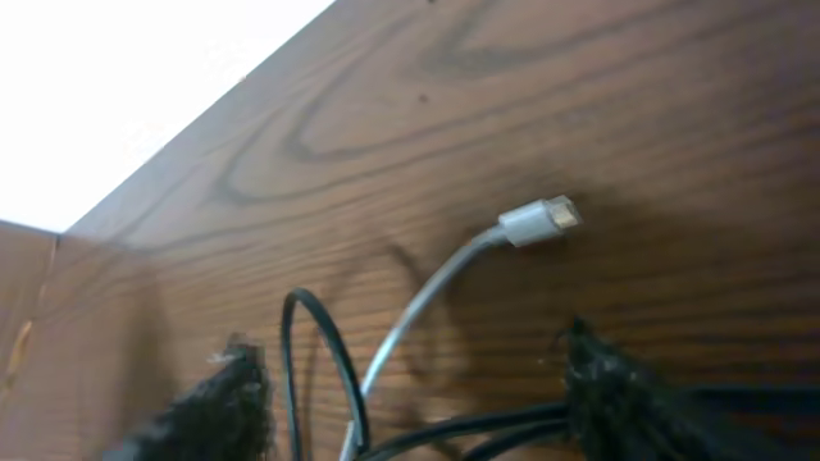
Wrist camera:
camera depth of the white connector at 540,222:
0.14 m
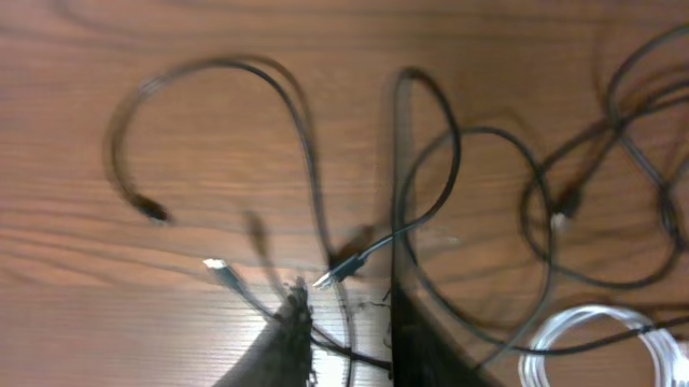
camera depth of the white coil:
0.25 m
